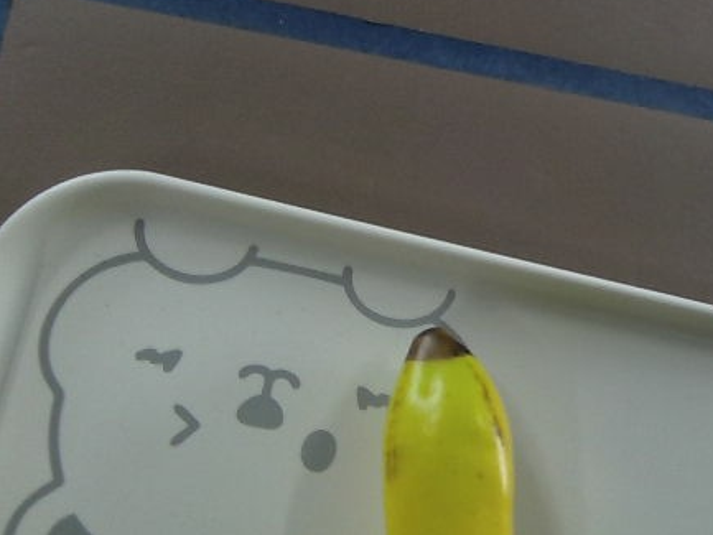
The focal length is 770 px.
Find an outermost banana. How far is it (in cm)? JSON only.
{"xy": [448, 441], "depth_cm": 17.5}
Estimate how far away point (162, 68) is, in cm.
20.8
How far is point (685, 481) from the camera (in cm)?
21.8
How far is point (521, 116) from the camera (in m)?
0.23
